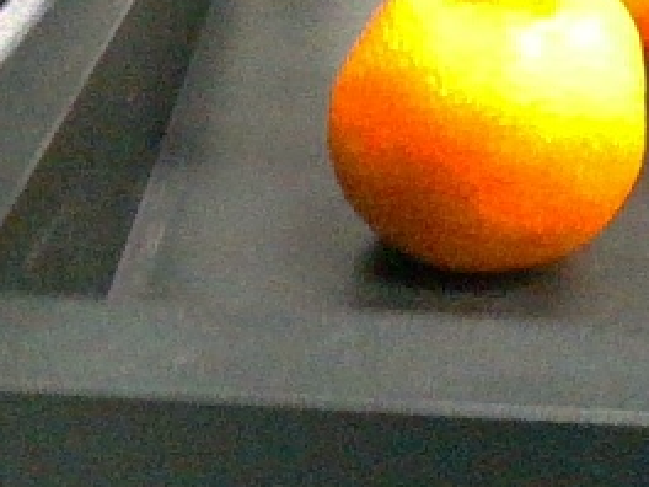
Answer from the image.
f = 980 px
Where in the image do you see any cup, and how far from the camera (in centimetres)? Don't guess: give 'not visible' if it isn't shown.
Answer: not visible
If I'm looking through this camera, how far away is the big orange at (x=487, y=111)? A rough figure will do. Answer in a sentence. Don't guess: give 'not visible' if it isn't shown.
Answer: Along the camera's viewing axis, the big orange at (x=487, y=111) is 25 cm out.
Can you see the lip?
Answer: yes
